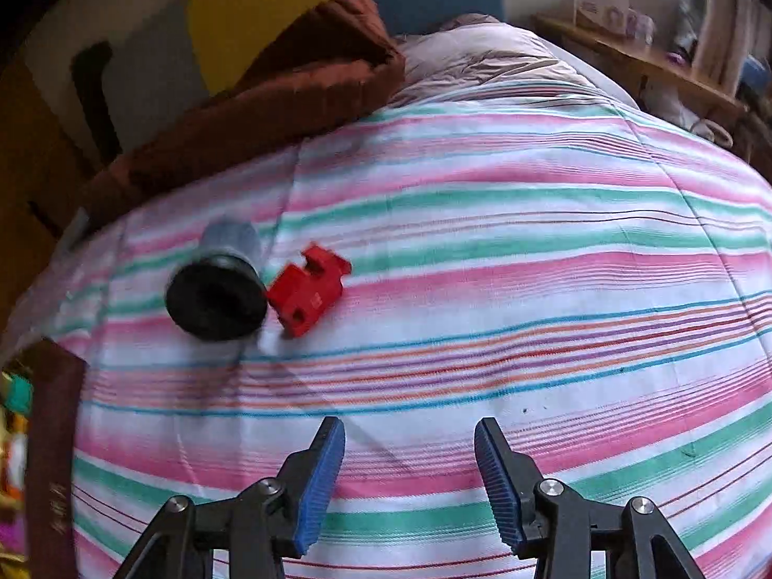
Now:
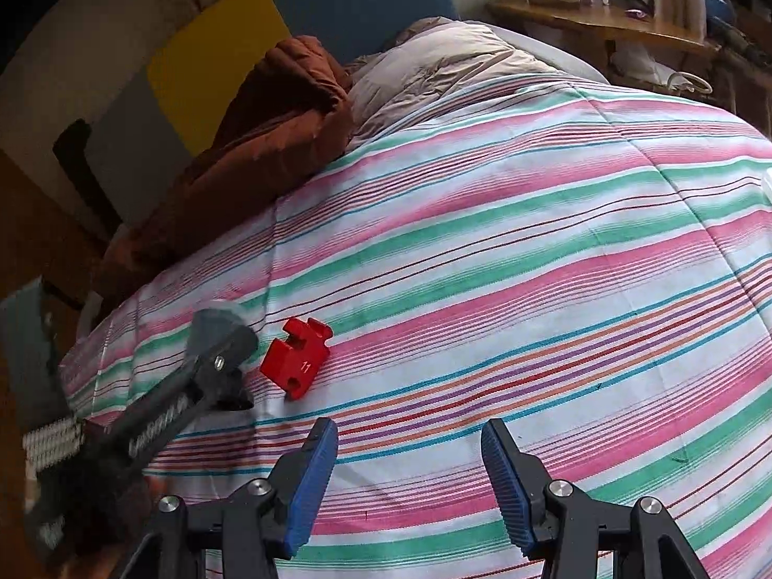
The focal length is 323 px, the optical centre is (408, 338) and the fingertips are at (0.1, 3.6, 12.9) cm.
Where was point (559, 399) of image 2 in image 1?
[585, 376]
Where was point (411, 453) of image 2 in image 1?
[427, 411]
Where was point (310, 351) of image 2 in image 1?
[325, 284]
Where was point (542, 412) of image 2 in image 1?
[568, 386]
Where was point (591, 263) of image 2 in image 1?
[619, 257]
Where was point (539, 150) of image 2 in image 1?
[576, 149]
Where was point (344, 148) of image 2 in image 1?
[386, 103]
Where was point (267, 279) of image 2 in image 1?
[280, 211]
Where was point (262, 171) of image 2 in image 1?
[297, 107]
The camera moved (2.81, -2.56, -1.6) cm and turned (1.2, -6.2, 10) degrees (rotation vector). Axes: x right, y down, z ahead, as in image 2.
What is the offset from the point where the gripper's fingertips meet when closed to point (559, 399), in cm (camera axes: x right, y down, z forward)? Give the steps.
Match in image 1: (585, 376)
Lens distortion: too large to triangulate
Estimated depth ≈ 14.5 cm
Right of the camera ≈ 7.4 cm
Down from the camera ≈ 3.0 cm
Offset = (right, down, depth) − fingertips = (7.4, 3.0, 14.5) − (0.1, 3.6, 12.9) = (7.3, -0.6, 1.6) cm
Between the fingers? no
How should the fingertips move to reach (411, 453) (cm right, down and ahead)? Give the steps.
Match in image 1: (427, 411)
Lens distortion: small
With the camera's turn undone = (427, 411) rotated by (-1.2, 6.2, -10) degrees = (476, 412)
Parallax in x = 476 − 411 = 65 px
Pixels from centre = 476 − 408 = 68 px
Depth = (focal length × move right − pixels from centre × move ahead) ÷ parallax = (323 × 2.81 − 68 × (-1.6)) ÷ 65 = (907.63 − (-108.8)) ÷ 65 = 1016.43 ÷ 65 = 15.6 cm
Right of the camera ≈ 0.1 cm
Down from the camera ≈ 5.8 cm
Offset = (right, down, depth) − fingertips = (0.1, 5.8, 15.6) − (0.1, 3.6, 12.9) = (0.0, 2.2, 2.7) cm
Between the fingers? no
